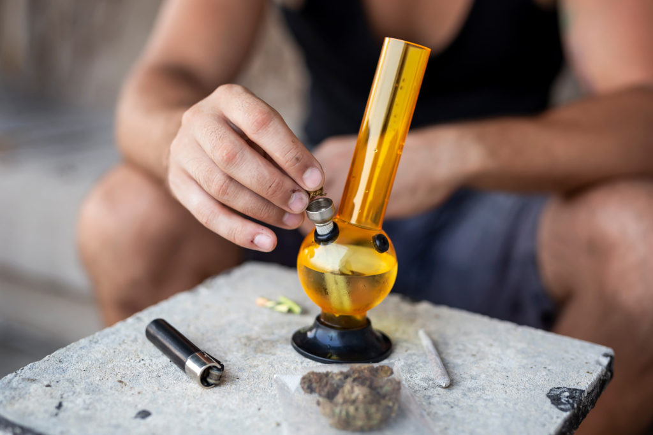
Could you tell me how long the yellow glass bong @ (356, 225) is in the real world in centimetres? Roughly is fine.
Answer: 20
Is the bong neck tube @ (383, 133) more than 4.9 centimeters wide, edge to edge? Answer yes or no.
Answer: no
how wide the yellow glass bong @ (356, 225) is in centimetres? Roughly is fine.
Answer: 5
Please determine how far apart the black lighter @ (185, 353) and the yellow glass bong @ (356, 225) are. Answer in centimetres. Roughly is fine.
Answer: 13
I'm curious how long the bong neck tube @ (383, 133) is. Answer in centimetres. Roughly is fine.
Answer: 12
